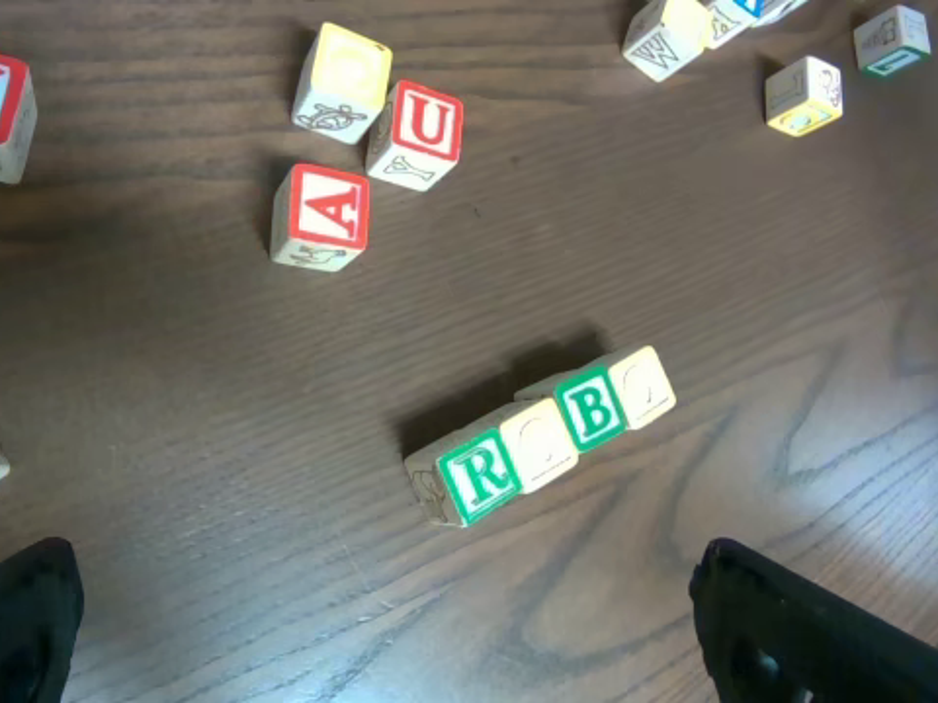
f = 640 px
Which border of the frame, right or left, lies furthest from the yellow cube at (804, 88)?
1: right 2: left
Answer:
2
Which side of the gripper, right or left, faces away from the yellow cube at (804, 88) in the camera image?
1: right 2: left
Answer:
2
